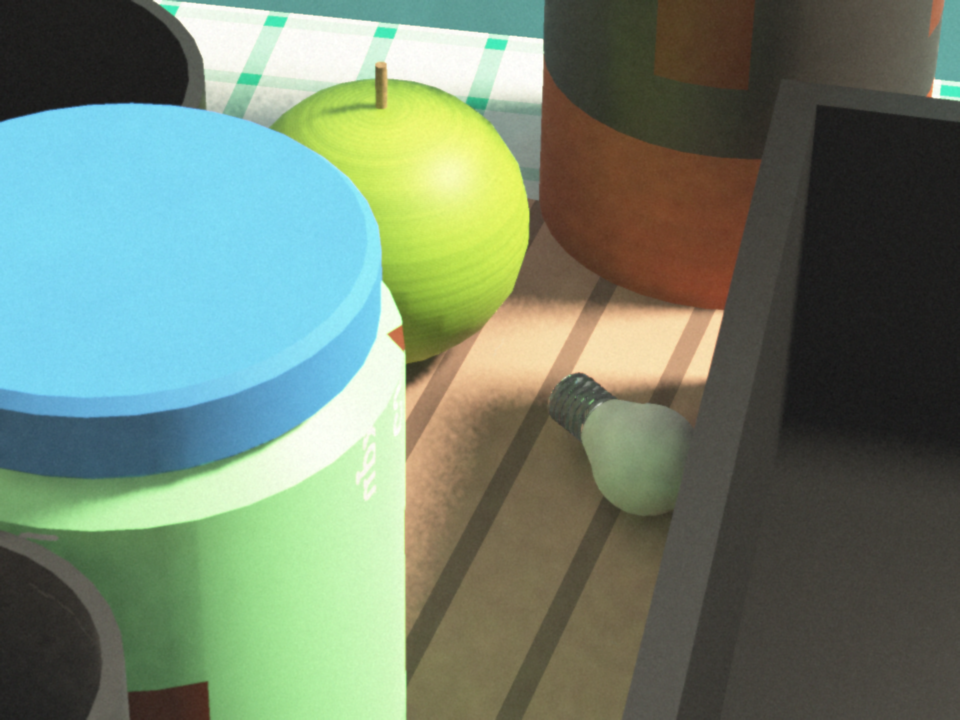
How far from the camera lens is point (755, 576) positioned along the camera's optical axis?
582 mm

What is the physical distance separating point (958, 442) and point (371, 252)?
0.670 feet

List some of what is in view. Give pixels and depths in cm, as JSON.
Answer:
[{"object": "bulb", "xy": [625, 444], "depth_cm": 58.8}]

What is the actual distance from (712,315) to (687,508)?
17.5cm

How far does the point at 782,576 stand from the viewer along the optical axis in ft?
1.910

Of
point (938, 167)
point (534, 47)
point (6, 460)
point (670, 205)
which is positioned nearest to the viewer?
point (6, 460)

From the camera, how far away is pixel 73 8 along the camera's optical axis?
587 mm

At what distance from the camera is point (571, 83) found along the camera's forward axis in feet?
2.128

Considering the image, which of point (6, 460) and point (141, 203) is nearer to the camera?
point (6, 460)

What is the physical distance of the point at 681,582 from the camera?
1.546 feet

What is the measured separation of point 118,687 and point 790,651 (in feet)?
0.641

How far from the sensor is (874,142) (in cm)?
58.8

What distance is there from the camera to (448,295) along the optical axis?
0.611 meters

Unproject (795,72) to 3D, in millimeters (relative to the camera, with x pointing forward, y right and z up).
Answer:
(622, 66, 60)

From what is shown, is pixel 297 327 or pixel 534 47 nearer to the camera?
pixel 297 327

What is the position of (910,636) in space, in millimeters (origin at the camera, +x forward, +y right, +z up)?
(569, 82, -53)

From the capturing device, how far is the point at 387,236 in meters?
0.603

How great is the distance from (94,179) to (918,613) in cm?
19.7
